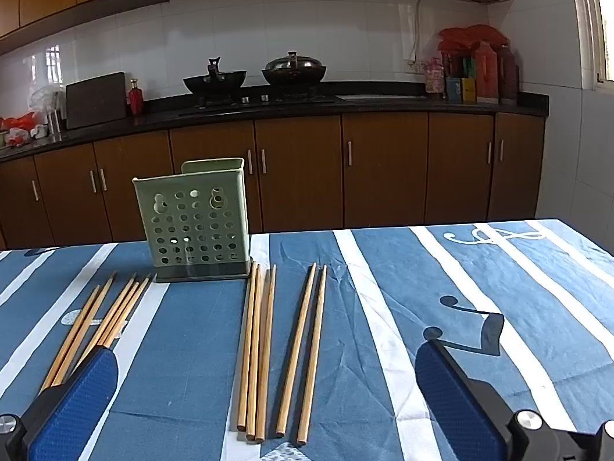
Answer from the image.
line length the wooden chopstick at (308, 288) to the pale green perforated utensil holder at (195, 220) (inches): 6.2
object width the pale green perforated utensil holder at (195, 220) (inches): 5.2
the pale green perforated utensil holder at (195, 220) depth value (inches): 16.9
the wooden chopstick at (308, 288) depth estimate (inches): 16.5
